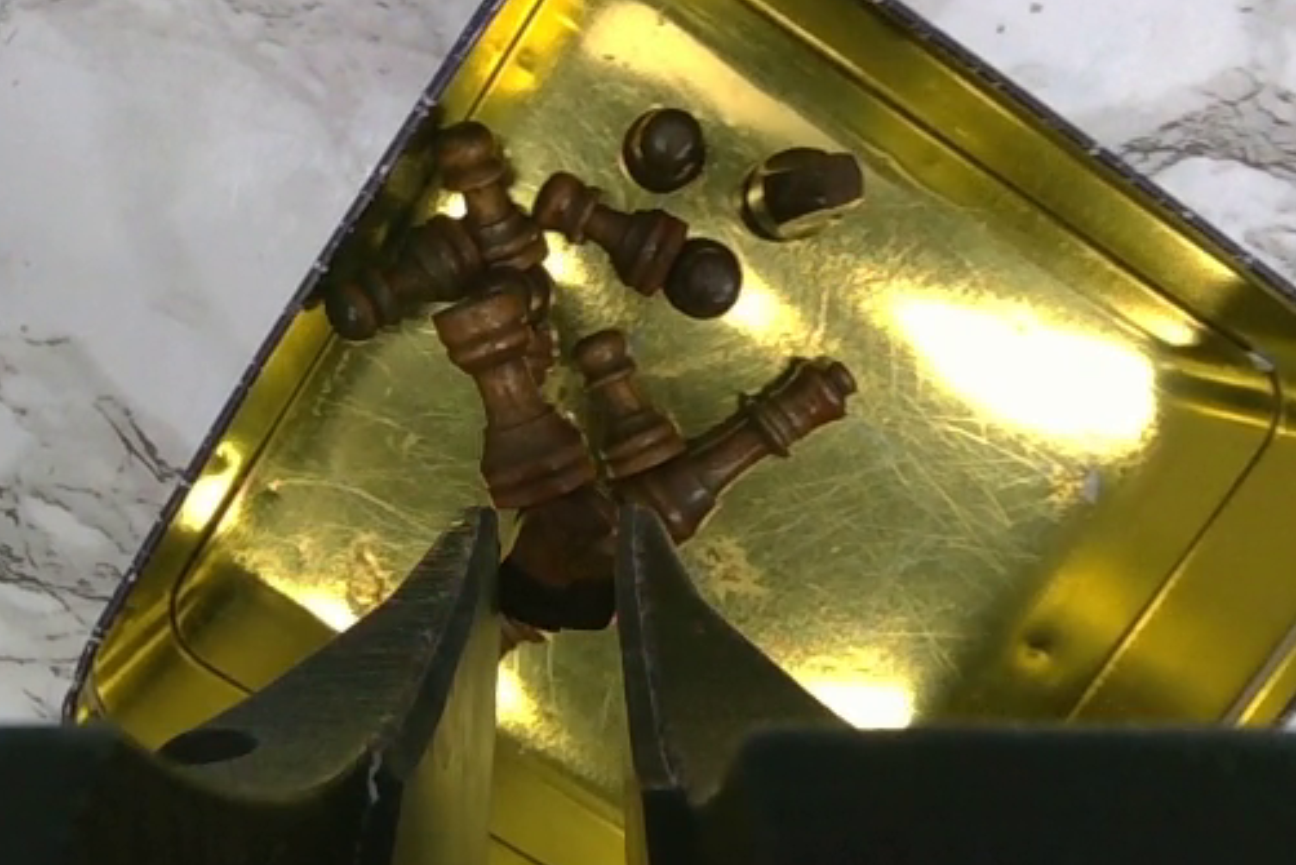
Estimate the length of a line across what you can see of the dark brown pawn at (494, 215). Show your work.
True size ≈ 2.7 cm
Opposite edges: (454, 128), (519, 269)
Apparent size = √((519 - 454)² + (269 - 128)²) = 155 px
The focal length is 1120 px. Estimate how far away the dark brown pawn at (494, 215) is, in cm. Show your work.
Depth = focal length · true size / apparent size = 1120 · 2.7 / 155 = 19.5 cm
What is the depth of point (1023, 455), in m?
0.228
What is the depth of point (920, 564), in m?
0.230
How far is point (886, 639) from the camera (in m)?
0.232
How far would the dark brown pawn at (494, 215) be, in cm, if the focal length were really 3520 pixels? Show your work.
Depth = focal length · true size / apparent size = 3520 · 2.7 / 155 = 61.3 cm
